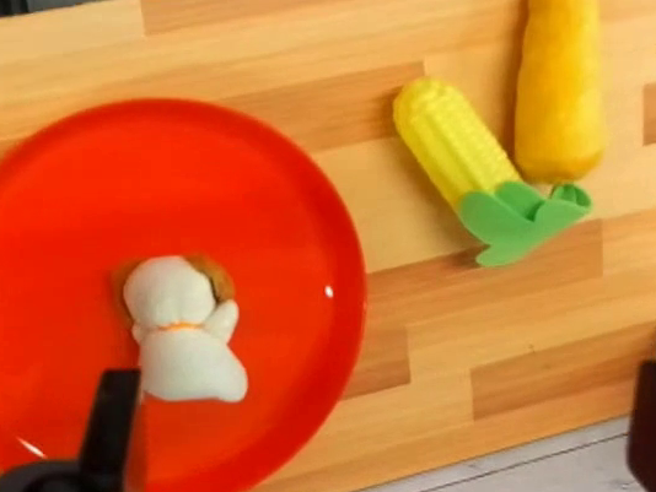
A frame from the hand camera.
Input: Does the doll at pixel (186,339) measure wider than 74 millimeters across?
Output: nope
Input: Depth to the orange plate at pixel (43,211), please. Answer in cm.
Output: 37.1 centimeters
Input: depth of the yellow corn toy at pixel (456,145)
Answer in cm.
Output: 36.9 centimeters
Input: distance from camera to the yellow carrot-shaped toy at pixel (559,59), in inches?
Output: 14.6 inches
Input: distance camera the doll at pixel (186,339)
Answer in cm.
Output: 35.4 centimeters
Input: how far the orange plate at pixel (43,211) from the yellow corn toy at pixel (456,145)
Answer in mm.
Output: 172 millimeters
